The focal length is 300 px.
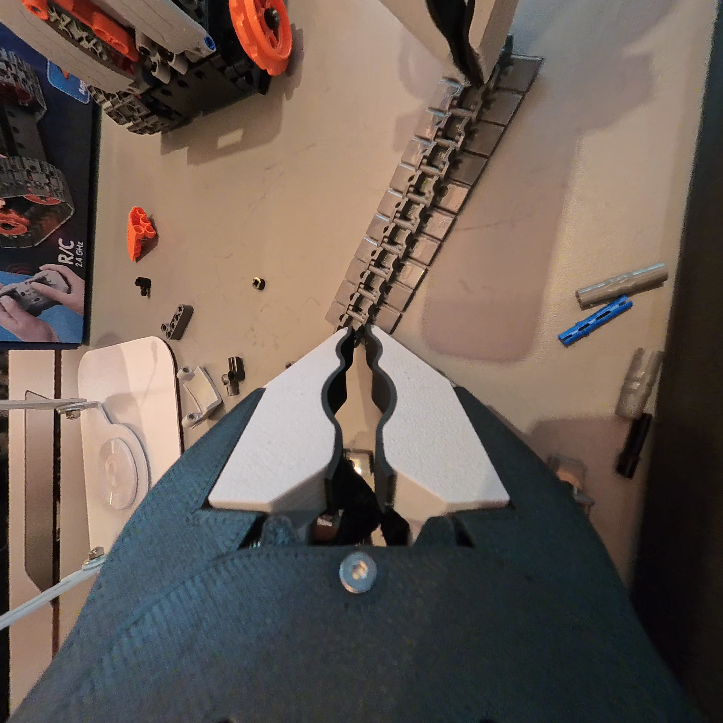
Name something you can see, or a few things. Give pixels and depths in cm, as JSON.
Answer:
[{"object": "dark angled beam", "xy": [177, 321], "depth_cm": 22.4}, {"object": "partly built tracked vehicle", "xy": [156, 58], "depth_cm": 17.1}, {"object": "black pin", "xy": [633, 444], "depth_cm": 10.5}, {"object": "pale tabletop", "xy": [273, 203], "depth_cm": 18.6}, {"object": "grey track strip", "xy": [418, 211], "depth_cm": 13.7}, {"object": "blue pin", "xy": [594, 320], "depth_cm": 10.9}]

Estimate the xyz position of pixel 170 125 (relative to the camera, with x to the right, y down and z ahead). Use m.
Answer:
(-0.136, -0.168, 0.215)

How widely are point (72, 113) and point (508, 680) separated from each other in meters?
0.44

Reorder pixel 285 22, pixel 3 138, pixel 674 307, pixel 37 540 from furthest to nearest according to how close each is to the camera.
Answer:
pixel 37 540 > pixel 3 138 > pixel 285 22 > pixel 674 307

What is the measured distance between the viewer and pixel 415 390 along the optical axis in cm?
9.4

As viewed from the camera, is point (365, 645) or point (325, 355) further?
point (325, 355)

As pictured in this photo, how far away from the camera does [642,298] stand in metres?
0.11

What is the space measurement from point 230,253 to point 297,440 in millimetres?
175

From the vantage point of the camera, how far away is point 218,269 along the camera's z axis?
212 millimetres

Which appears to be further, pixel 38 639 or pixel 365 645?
pixel 38 639

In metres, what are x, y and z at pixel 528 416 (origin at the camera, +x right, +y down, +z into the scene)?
(0.069, 0.022, 0.124)

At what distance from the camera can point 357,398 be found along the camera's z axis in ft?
0.53

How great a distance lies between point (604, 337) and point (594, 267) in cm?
2.6

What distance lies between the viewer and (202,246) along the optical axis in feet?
0.72

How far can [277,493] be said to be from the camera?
6.5 centimetres

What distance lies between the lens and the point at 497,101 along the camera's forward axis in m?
0.12

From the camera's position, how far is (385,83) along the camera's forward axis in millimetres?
150

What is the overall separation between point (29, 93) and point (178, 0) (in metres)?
0.21
